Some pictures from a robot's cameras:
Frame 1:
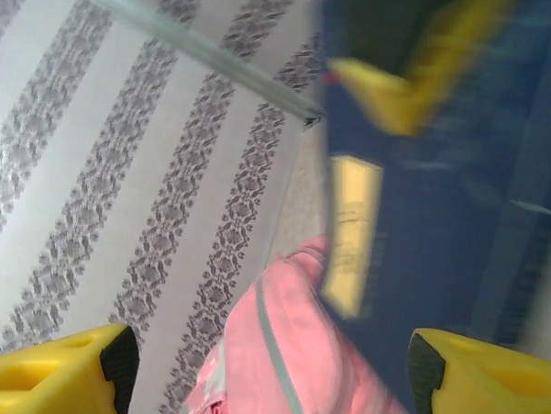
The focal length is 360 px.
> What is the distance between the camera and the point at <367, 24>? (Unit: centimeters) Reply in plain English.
It's about 12.7 cm away.
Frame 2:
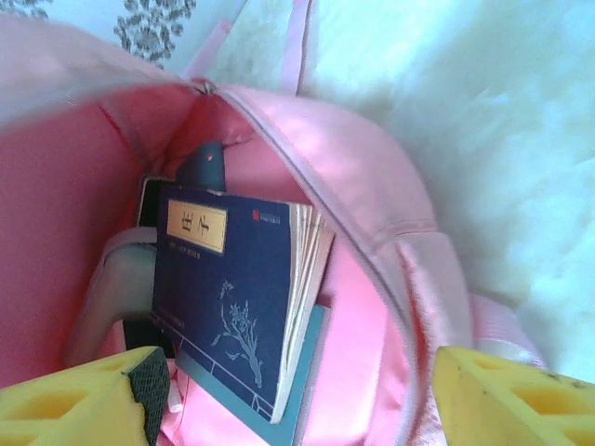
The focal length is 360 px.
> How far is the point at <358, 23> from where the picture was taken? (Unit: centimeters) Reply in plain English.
That's 29.0 cm.
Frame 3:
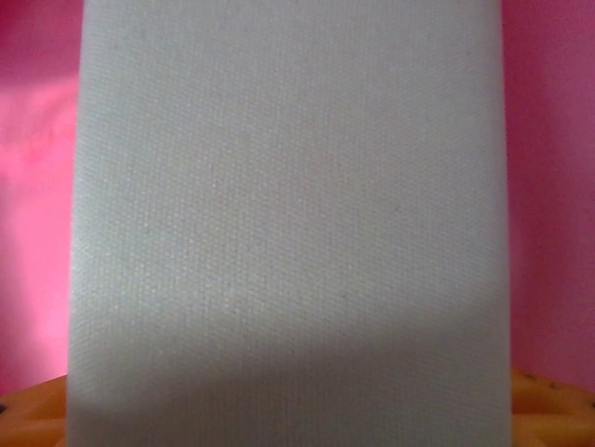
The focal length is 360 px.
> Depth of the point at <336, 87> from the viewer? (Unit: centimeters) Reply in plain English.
I'd estimate 5.6 cm.
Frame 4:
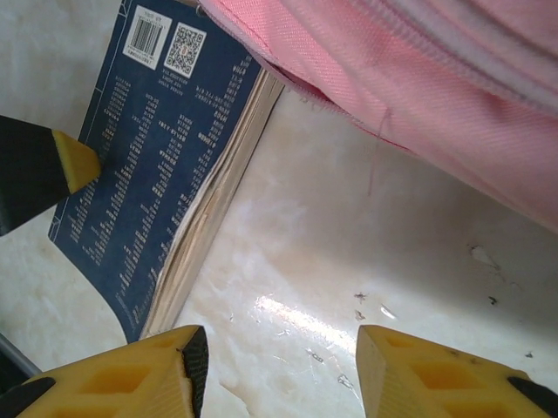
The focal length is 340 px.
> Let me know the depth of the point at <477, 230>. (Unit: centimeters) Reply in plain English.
Roughly 13.0 cm from the viewpoint.
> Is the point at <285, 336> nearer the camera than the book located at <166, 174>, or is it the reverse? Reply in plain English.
The point at <285, 336>, I think.
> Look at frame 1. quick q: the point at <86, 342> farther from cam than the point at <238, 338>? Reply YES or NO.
NO
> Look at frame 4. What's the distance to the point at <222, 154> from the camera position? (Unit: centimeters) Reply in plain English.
Close to 18.3 cm.
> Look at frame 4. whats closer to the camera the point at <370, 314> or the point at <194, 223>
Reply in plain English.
The point at <370, 314> is closest.
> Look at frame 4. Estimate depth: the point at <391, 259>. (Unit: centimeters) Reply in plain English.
Depth: 14.5 cm.
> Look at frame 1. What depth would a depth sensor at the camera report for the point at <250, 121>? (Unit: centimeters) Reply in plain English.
Maybe 81.4 cm.
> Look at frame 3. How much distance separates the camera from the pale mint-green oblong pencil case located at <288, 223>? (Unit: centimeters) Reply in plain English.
Maybe 5.4 cm.
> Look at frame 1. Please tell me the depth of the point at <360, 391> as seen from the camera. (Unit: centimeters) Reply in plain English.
Its depth is about 26.9 cm.
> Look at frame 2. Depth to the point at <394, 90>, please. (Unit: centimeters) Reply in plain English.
Depth: 25.4 cm.
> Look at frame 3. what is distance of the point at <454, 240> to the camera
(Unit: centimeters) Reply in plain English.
Around 5.5 cm.
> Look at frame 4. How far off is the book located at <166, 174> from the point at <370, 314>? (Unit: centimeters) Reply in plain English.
Roughly 13.8 cm.
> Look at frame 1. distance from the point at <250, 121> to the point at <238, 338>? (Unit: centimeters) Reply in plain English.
52.5 cm or so.
